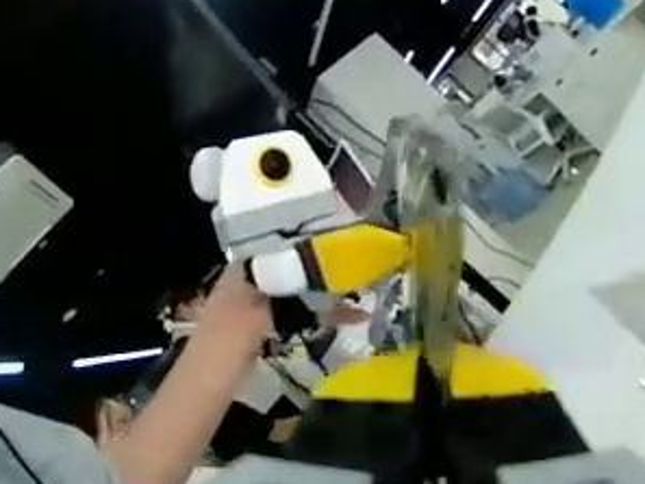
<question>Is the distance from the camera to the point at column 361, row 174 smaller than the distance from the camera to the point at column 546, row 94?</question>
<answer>yes</answer>
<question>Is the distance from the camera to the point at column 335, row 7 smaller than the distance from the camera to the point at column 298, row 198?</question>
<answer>no</answer>
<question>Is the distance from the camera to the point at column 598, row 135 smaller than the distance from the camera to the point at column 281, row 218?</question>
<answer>no</answer>
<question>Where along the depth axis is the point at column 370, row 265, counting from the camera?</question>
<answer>0.194m</answer>
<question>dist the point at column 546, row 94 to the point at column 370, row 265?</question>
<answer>3.076m</answer>
